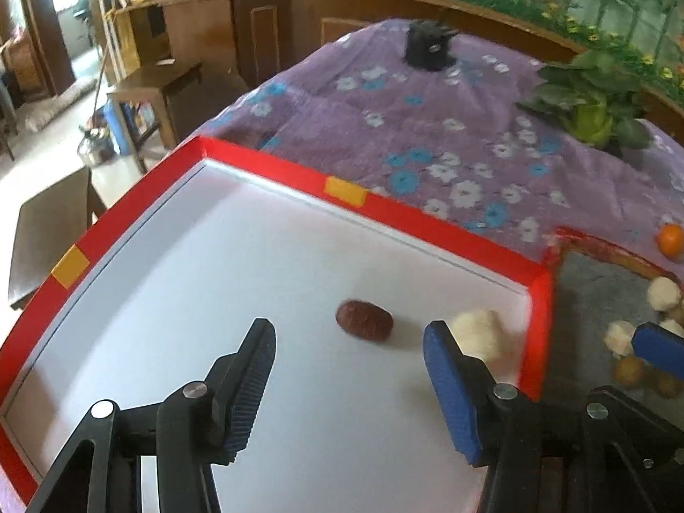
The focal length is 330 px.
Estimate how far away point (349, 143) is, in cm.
26.8
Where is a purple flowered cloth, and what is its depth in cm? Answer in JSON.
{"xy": [433, 135], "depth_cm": 28.6}
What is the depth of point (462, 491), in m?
0.117
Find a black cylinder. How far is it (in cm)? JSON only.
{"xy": [428, 42], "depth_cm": 35.5}
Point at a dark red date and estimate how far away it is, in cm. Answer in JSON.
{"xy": [364, 320], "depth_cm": 16.0}
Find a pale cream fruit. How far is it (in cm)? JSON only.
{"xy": [478, 328], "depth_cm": 14.6}
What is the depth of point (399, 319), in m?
0.172
